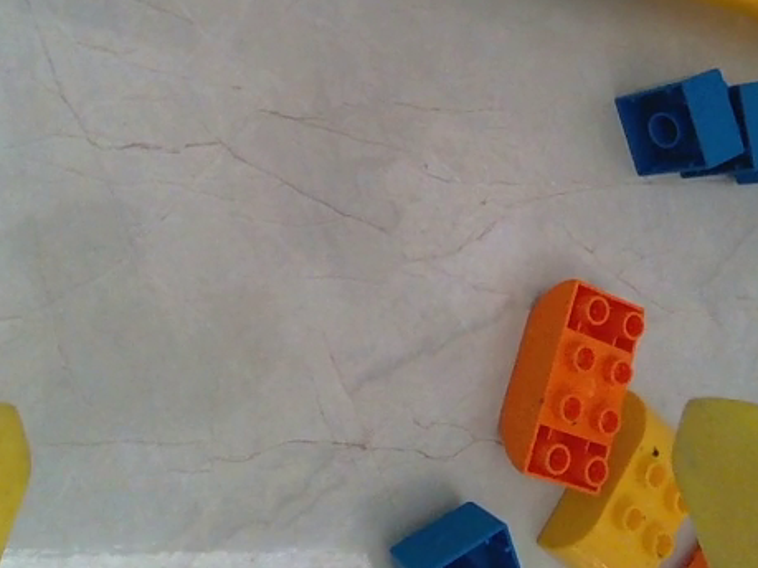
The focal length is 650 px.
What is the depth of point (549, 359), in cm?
20.8
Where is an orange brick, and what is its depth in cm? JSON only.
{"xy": [573, 387], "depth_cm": 20.7}
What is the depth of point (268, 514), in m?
0.188
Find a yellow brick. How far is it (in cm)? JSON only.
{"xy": [616, 506], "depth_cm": 21.1}
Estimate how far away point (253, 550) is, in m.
0.186
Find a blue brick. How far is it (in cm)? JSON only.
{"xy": [458, 557], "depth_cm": 18.3}
